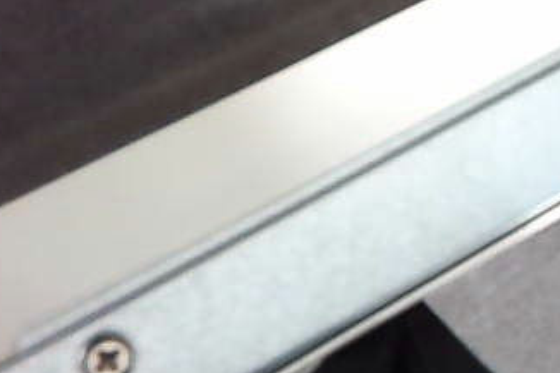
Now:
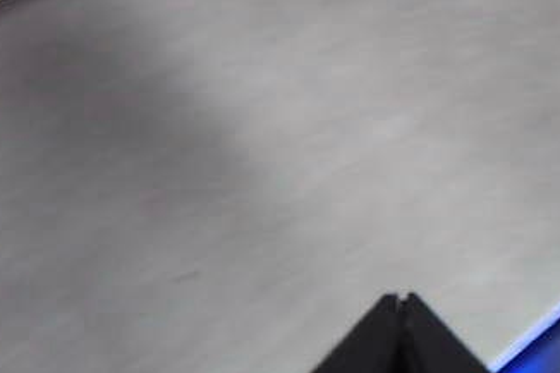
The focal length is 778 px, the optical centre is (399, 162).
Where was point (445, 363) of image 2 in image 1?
on the gripper
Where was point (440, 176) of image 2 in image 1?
out of view
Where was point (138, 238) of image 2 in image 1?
out of view
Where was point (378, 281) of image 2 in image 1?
out of view
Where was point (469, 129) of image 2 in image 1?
out of view
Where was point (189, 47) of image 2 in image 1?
out of view
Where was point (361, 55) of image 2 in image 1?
out of view
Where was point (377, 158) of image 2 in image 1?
out of view
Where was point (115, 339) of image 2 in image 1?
out of view
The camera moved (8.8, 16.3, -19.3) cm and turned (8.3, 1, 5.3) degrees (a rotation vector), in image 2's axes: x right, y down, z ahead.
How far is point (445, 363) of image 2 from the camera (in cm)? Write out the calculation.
Same point in image 1: it moves with the camera, so can't triangulate
Estimated depth ≈ 10.3 cm
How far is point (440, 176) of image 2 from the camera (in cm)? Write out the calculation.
Same point in image 1: out of view, so can't triangulate
Estimated depth ≈ 36.7 cm
